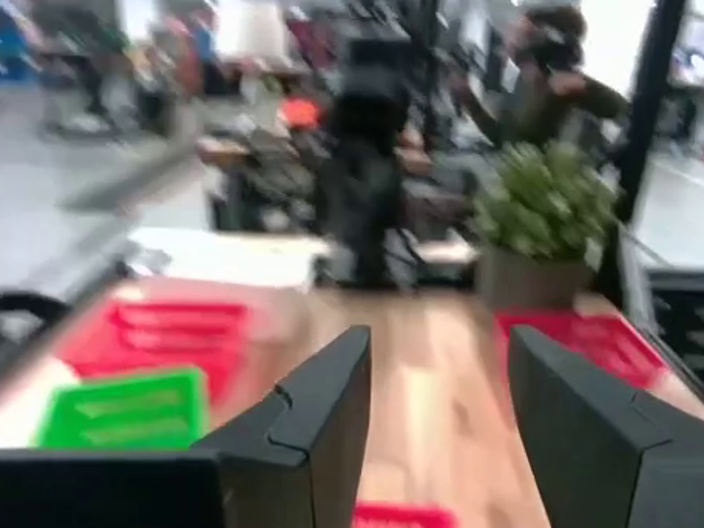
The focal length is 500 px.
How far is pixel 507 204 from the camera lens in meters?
0.559

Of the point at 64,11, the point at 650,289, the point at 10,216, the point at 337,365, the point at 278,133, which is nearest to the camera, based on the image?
the point at 337,365

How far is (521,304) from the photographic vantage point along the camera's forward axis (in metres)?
0.587

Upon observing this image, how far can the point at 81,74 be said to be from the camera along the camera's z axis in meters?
5.323

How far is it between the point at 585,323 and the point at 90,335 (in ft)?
1.767

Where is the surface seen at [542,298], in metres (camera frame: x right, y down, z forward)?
(0.227, 0.041, 0.575)

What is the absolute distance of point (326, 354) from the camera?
0.089 meters

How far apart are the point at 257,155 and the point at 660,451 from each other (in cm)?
183.7

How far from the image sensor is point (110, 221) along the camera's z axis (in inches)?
141.47

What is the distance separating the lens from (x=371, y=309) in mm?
686

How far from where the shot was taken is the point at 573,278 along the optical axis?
0.566m

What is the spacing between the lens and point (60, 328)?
2.054 ft

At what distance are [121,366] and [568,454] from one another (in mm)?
489

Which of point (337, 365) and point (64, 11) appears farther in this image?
point (64, 11)

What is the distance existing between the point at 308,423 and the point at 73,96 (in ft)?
20.789

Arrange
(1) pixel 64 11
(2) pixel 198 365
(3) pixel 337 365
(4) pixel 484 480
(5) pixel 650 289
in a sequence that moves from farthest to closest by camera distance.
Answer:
(1) pixel 64 11 > (5) pixel 650 289 > (2) pixel 198 365 > (4) pixel 484 480 > (3) pixel 337 365

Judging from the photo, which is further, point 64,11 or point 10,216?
point 64,11

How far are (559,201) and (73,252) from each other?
10.450ft

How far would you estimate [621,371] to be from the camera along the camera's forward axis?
488 millimetres

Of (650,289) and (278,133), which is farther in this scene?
(278,133)

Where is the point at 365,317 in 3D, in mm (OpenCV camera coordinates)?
(19, 71, 667)

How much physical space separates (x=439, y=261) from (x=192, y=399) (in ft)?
1.365

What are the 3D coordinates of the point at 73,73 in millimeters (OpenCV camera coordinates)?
(-2789, -1924, 5301)
